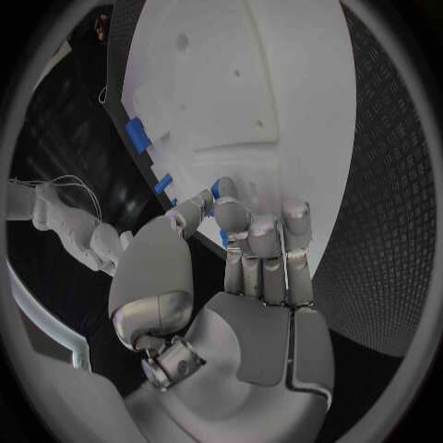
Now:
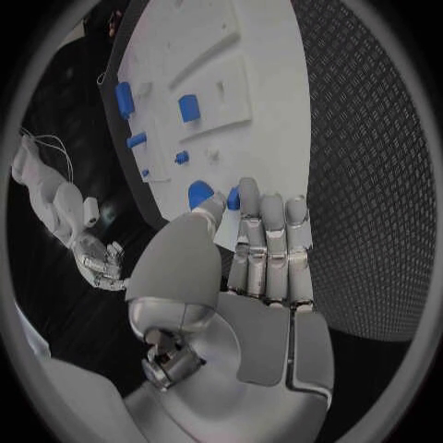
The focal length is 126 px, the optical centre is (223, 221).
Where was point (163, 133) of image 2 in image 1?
[191, 181]
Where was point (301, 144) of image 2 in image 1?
[319, 244]
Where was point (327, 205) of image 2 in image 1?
[332, 274]
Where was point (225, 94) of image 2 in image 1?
[259, 194]
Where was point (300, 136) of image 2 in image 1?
[320, 240]
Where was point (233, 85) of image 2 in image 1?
[267, 191]
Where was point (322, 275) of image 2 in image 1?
[325, 302]
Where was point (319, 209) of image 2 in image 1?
[326, 274]
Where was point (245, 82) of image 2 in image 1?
[279, 193]
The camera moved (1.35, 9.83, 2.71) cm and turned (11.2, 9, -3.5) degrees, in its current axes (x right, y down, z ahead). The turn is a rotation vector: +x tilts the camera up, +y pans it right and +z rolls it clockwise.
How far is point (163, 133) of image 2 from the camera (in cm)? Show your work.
In image 1: (191, 181)
Lens distortion: too large to triangulate
Depth ≈ 17.6 cm
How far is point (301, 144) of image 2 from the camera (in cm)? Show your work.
In image 1: (319, 244)
Lens distortion: too large to triangulate
Depth ≈ 8.7 cm
